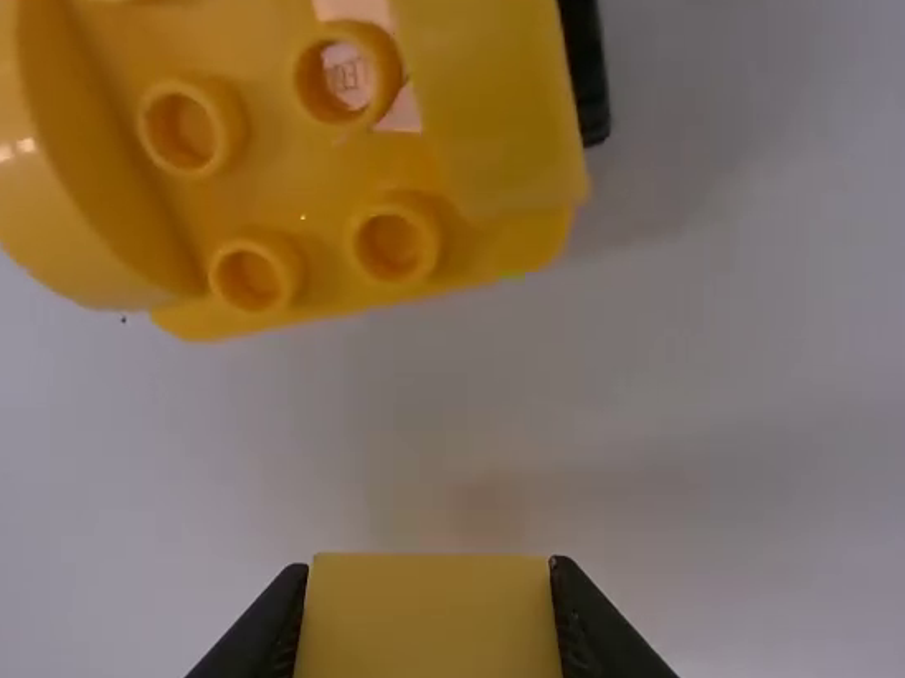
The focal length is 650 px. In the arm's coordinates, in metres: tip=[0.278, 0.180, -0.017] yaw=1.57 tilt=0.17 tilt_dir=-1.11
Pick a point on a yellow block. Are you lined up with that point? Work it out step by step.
Yellow block: pixel (428, 632)
Spot straight below the gripper: (442, 505)
Offset right in the picture ≈ 0.002 m
Offset up in the picture ≈ 0.010 m, ignoring height (the point only appears below the landing spot because of the viewpoint)
Picture right, in the arm's axes = (cos(yaw), sin(yaw)) = (cos(1.57), sin(1.57)) = (0.001, 1.000)
Picture up, in the arm's axes = (-sin(yaw), cos(yaw)) = (-1.000, 0.001)
Move = offset right * picture right + offset up * picture up = 0.002 * (0.001, 1.000) + 0.010 * (-1.000, 0.001) = (-0.010, 0.002) m
Goal = tip + move = (0.278, 0.180) + (-0.010, 0.002) = (0.268, 0.182) m
Distance to move = sqrt((-0.010)^2 + 0.002^2) = 0.010 m
Lined up (within 0.02 m)? 0.010 < 0.02, so yes
